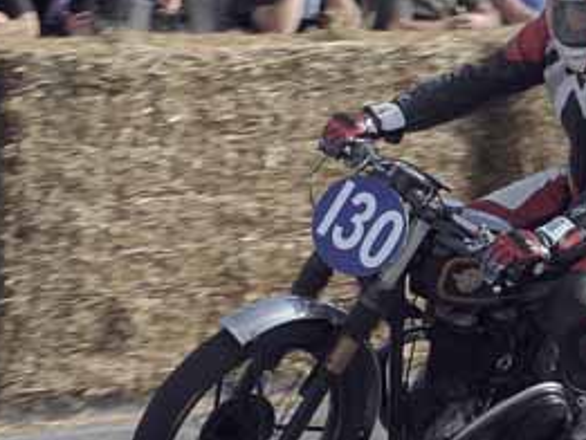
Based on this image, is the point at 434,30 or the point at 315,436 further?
the point at 434,30

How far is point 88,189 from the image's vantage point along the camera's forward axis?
8.36 m

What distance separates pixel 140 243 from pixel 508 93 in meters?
2.20

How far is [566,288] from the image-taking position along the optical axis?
614cm

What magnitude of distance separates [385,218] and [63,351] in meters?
2.76

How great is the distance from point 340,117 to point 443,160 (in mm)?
2872

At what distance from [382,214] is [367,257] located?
119 millimetres

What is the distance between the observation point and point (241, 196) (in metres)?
8.65

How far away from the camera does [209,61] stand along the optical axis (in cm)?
851

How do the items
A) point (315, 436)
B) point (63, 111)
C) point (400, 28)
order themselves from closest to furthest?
1. point (315, 436)
2. point (63, 111)
3. point (400, 28)

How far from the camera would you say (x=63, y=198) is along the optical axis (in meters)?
8.34

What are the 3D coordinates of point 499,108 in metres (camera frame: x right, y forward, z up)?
(0.84, 9.31, 0.45)

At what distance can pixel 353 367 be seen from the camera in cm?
596

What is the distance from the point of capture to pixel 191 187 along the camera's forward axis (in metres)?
8.55

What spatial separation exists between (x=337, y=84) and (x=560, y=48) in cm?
242

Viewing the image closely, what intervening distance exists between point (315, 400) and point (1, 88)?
8.90 ft

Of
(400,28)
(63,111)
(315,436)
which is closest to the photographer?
(315,436)

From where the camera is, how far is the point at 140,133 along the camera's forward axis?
27.6ft

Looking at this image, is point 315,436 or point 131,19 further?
point 131,19

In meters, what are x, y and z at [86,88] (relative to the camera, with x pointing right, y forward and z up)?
(-0.74, 8.32, 0.47)

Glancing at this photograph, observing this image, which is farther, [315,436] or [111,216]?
[111,216]

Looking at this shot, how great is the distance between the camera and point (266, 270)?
875 cm

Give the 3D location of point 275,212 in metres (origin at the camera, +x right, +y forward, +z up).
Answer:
(-0.07, 8.72, 0.03)
